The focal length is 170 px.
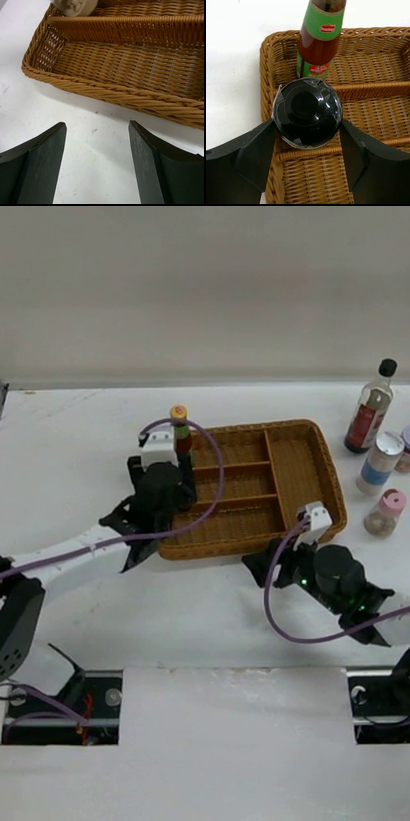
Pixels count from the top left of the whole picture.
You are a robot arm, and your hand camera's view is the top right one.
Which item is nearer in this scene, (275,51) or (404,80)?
(275,51)

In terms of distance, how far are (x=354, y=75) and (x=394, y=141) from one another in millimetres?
141

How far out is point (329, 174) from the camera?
9.73 inches

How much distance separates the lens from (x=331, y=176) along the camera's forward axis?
0.097 m

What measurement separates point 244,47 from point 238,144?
28.2 centimetres

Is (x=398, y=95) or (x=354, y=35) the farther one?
(x=398, y=95)

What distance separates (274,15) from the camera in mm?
352

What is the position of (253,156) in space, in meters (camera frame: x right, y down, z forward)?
(-0.022, 0.023, 0.069)

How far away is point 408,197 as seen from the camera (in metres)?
0.027

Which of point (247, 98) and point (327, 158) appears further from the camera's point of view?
point (247, 98)

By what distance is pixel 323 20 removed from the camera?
15.3 cm

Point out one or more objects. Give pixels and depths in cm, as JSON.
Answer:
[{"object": "yellow-red-capped bottle", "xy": [321, 38], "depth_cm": 17.3}, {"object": "small black-capped bottle", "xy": [306, 108], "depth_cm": 11.5}]

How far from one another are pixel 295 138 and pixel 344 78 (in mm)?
213

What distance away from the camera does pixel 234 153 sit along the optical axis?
7.5 centimetres

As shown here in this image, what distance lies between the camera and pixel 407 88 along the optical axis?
0.266 meters

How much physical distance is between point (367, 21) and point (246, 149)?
38.5 cm

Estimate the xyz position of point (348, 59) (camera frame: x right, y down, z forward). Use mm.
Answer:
(79, -81, 318)

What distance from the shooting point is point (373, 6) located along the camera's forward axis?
381 mm
